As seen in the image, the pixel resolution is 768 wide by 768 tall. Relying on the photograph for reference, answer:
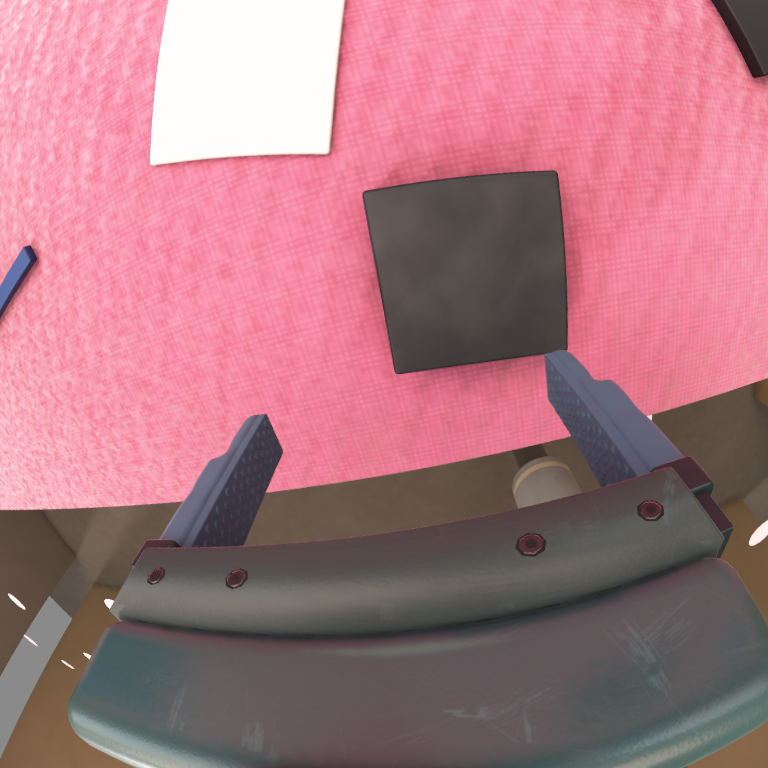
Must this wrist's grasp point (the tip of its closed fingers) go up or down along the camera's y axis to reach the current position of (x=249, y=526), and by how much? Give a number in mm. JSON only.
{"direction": "down", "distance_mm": 39}

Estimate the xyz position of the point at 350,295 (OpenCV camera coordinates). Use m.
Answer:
(-0.019, -0.049, 0.215)

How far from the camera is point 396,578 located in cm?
5.5

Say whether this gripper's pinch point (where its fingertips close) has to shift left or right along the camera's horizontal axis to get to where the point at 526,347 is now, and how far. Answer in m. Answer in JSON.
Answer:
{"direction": "right", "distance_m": 0.062}

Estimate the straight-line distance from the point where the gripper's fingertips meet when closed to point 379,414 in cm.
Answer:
9.6

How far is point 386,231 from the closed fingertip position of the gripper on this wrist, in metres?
0.08

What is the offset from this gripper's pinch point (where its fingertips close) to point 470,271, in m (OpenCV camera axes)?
(0.031, -0.060, 0.019)

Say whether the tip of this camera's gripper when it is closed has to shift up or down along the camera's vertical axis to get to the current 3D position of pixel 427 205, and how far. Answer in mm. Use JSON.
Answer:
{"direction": "up", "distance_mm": 86}

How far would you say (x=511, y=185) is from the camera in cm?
15.3

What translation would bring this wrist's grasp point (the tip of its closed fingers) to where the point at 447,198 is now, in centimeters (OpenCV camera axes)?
(1.9, -8.9, 0.6)

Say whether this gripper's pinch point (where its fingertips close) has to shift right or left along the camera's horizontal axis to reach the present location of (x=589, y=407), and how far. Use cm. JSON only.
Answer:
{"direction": "right", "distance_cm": 5.0}

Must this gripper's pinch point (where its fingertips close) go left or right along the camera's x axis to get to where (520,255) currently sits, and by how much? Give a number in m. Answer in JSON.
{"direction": "right", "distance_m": 0.054}

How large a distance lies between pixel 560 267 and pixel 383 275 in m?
0.08

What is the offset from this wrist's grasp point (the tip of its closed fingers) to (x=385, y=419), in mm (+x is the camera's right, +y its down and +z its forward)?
(-7, 14, 96)

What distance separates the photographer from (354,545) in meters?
0.06

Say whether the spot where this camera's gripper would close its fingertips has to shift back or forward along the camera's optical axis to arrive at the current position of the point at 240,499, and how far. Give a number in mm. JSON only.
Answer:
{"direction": "back", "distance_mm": 31}

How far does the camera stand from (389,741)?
0.03 m

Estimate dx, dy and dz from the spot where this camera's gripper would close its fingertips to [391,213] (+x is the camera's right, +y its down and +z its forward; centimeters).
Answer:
(-0.5, -8.3, 1.0)

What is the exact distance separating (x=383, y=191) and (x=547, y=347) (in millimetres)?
108

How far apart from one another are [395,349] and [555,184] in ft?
0.36
